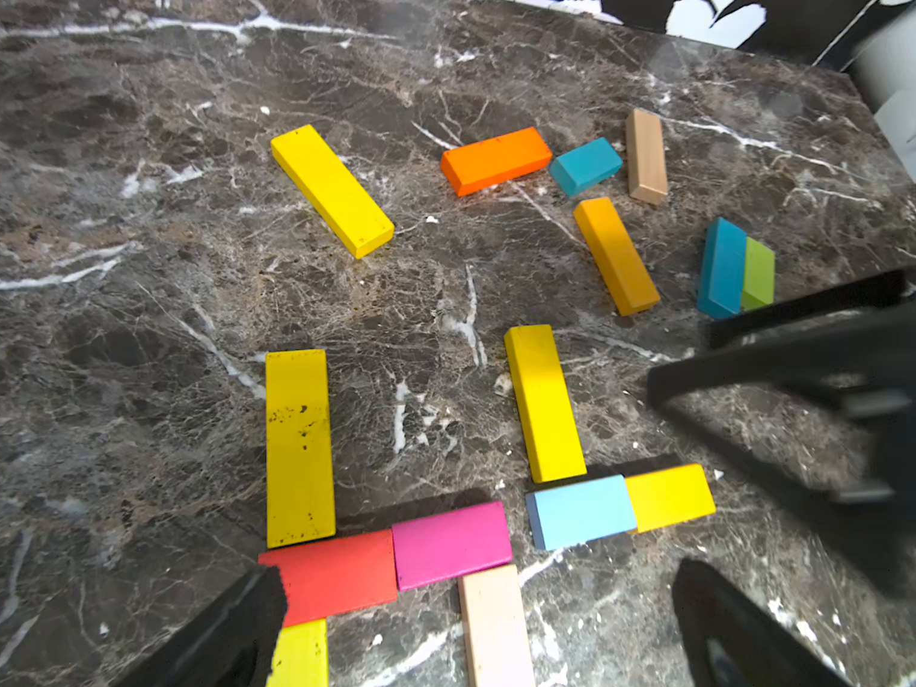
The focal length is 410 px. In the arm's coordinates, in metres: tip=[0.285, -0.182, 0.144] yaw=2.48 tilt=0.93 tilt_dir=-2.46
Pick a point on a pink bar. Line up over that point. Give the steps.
Pink bar: at (448, 545)
Spot straight below the gripper: (405, 562)
Gap right in the image: about 0.021 m
Gap up in the image: about 0.007 m
Image right, in the arm's axes = (cos(yaw), sin(yaw)) = (cos(2.48), sin(2.48)) = (-0.789, 0.614)
Image up, in the arm's axes = (-sin(yaw), cos(yaw)) = (-0.614, -0.789)
Move = gap right * image right + gap up * image up = 0.021 * (-0.789, 0.614) + 0.007 * (-0.614, -0.789) = (-0.021, 0.007) m
Target = tip + move = (0.285, -0.182) + (-0.021, 0.007) = (0.264, -0.175) m
Length of the move = sqrt((-0.021)^2 + 0.007^2) = 0.022 m
Already lined up (within 0.02 m)? 0.022 >= 0.02, so no
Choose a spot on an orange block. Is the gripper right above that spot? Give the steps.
Orange block: at (477, 166)
Spot straight below the gripper: (405, 562)
Gap right in the image: about 0.036 m
Gap up in the image: about 0.247 m
Image right, in the arm's axes = (cos(yaw), sin(yaw)) = (cos(2.48), sin(2.48)) = (-0.789, 0.614)
Image up, in the arm's axes = (-sin(yaw), cos(yaw)) = (-0.614, -0.789)
Move = gap right * image right + gap up * image up = 0.036 * (-0.789, 0.614) + 0.247 * (-0.614, -0.789) = (-0.180, -0.173) m
Target = tip + move = (0.285, -0.182) + (-0.180, -0.173) = (0.105, -0.355) m
Length of the move = sqrt((-0.180)^2 + (-0.173)^2) = 0.250 m
Lined up (within 0.02 m)? 0.250 >= 0.02, so no
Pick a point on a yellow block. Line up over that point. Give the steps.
Yellow block: at (348, 209)
Spot straight below the gripper: (405, 562)
Gap right in the image: about -0.049 m
Gap up in the image: about 0.190 m
Image right, in the arm's axes = (cos(yaw), sin(yaw)) = (cos(2.48), sin(2.48)) = (-0.789, 0.614)
Image up, in the arm's axes = (-sin(yaw), cos(yaw)) = (-0.614, -0.789)
Move = gap right * image right + gap up * image up = -0.049 * (-0.789, 0.614) + 0.190 * (-0.614, -0.789) = (-0.078, -0.180) m
Target = tip + move = (0.285, -0.182) + (-0.078, -0.180) = (0.207, -0.362) m
Length of the move = sqrt((-0.078)^2 + (-0.180)^2) = 0.196 m
Already lined up (within 0.02 m)? 0.196 >= 0.02, so no
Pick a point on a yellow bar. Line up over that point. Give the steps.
Yellow bar: at (300, 482)
Spot straight below the gripper: (405, 562)
Gap right in the image: about -0.053 m
Gap up in the image: about 0.032 m
Image right, in the arm's axes = (cos(yaw), sin(yaw)) = (cos(2.48), sin(2.48)) = (-0.789, 0.614)
Image up, in the arm's axes = (-sin(yaw), cos(yaw)) = (-0.614, -0.789)
Move = gap right * image right + gap up * image up = -0.053 * (-0.789, 0.614) + 0.032 * (-0.614, -0.789) = (0.022, -0.058) m
Target = tip + move = (0.285, -0.182) + (0.022, -0.058) = (0.307, -0.240) m
Length of the move = sqrt(0.022^2 + (-0.058)^2) = 0.062 m
Already lined up (within 0.02 m)? 0.062 >= 0.02, so no
